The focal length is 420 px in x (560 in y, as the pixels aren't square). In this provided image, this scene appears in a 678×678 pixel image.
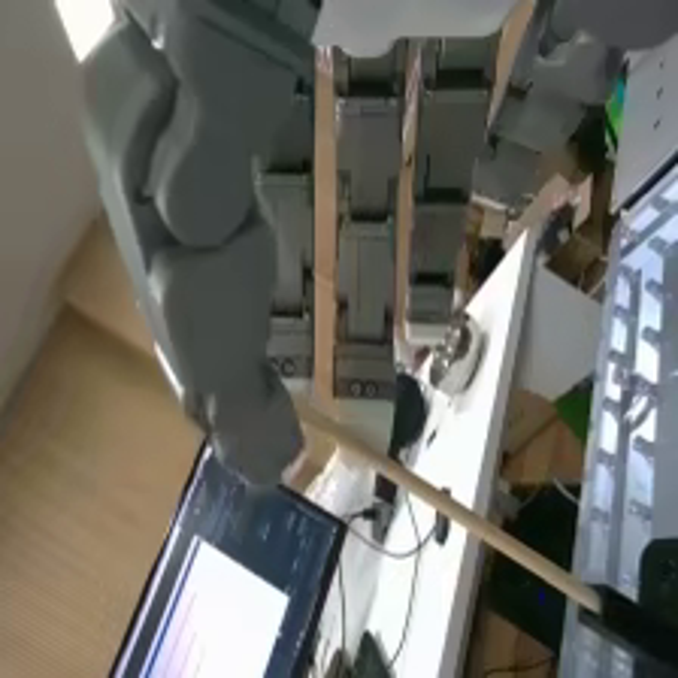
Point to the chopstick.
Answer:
(470, 522)

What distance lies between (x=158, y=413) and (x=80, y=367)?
0.521m

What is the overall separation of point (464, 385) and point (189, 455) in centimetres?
219.6

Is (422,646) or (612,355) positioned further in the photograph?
(422,646)

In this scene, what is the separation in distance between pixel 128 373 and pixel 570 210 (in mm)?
2533

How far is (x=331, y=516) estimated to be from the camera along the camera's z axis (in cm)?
81.4

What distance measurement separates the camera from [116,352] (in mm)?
2577

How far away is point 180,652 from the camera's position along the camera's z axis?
29.87 inches

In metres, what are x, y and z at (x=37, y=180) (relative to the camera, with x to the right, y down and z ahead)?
(-1.495, -0.581, 2.011)

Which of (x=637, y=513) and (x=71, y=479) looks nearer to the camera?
(x=637, y=513)

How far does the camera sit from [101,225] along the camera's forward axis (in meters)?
2.555

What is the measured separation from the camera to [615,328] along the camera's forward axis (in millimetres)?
259

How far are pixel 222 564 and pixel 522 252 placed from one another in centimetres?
68.6

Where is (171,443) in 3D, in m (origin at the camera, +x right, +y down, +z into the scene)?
(-1.042, 0.482, 2.500)

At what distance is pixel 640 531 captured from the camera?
0.640 ft

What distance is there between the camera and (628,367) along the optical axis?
23.8cm

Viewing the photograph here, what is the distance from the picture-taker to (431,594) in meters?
0.533

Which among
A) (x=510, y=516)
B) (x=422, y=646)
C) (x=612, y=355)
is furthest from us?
(x=510, y=516)
